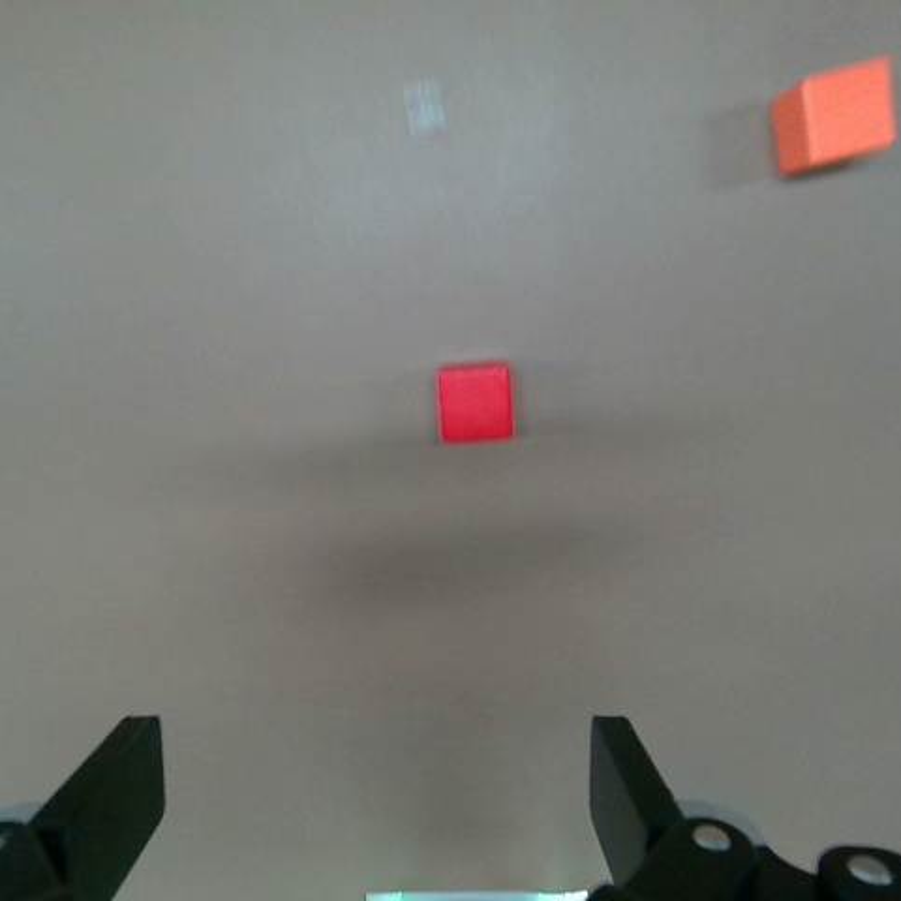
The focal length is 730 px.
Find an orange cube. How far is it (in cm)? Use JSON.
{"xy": [832, 117], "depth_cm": 43.5}
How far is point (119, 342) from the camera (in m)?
0.531
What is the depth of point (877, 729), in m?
0.576
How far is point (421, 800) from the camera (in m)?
0.612
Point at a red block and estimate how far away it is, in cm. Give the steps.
Location: (475, 402)
Edge pixels: (472, 363), (478, 442)
Size in pixels = √((478 − 472)² + (442 − 363)²) = 79 px
Real size ≈ 5.3 cm
Depth = focal length × real size / size in pixels = 730 × 5.3 / 79 = 49.0 cm
